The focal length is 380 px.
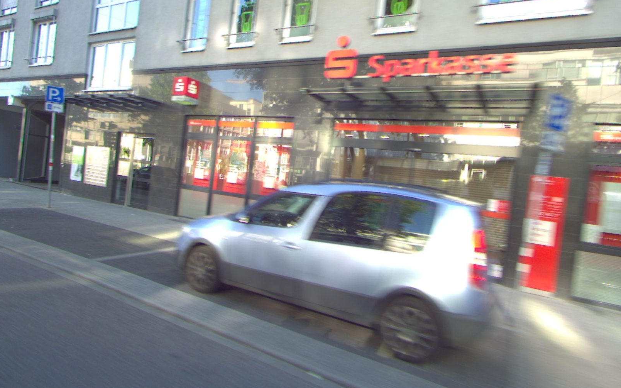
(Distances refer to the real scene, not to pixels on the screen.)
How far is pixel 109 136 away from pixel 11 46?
827 cm

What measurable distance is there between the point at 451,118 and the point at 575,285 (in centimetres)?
355

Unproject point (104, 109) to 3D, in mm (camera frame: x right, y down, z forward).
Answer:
(-7182, -2814, 12937)

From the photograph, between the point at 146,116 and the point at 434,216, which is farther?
the point at 146,116

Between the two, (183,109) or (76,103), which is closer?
(183,109)

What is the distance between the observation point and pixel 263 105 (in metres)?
9.79

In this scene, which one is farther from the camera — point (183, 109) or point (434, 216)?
point (183, 109)

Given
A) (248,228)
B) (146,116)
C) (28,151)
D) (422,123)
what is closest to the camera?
(248,228)

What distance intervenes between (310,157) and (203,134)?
11.9ft

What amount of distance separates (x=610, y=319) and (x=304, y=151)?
6.31 m

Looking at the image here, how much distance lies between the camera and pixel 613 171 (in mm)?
6874

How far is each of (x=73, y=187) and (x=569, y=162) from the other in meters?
14.8

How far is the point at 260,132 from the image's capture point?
11.4 meters

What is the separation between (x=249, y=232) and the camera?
4473 mm

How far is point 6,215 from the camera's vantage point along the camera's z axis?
861 cm

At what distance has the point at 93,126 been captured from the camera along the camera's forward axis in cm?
1316

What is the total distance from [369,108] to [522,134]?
2995 millimetres

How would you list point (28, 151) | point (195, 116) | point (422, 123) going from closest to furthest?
1. point (422, 123)
2. point (195, 116)
3. point (28, 151)

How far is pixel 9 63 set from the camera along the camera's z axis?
1602cm

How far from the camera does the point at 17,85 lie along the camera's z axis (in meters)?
15.8

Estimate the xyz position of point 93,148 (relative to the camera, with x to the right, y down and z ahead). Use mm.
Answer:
(-7626, -1528, 13058)

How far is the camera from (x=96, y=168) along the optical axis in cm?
1292

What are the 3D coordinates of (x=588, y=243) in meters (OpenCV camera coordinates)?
(4.70, 0.81, 6.67)
